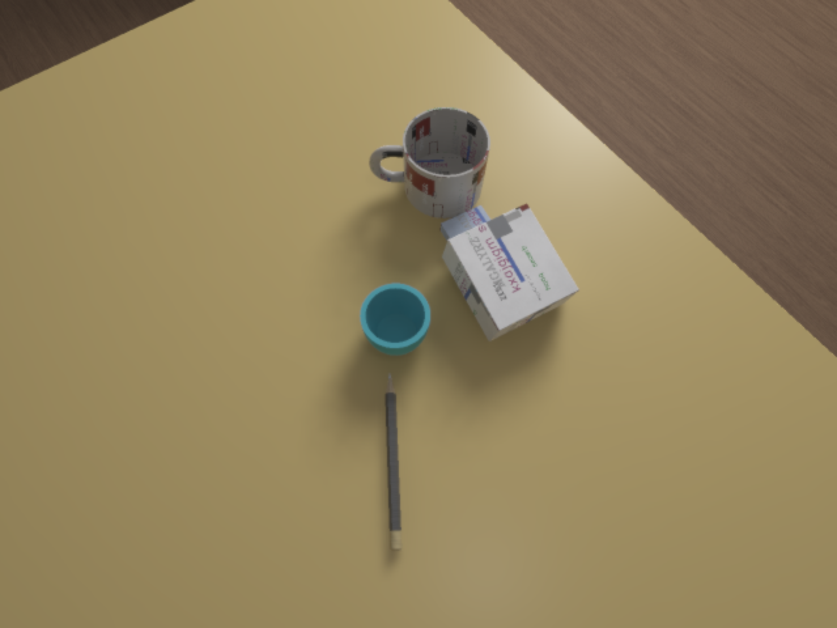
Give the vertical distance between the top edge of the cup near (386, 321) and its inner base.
Approximately 3.4 cm.
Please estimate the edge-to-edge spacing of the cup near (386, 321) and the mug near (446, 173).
Approximately 9.1 cm.
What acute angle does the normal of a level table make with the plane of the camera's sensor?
Approximately 66°.
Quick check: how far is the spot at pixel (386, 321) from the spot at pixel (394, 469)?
Approximately 12.1 cm.
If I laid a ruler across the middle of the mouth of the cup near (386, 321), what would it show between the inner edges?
Approximately 4.6 cm.
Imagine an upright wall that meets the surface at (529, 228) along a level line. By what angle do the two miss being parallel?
Approximately 80°.
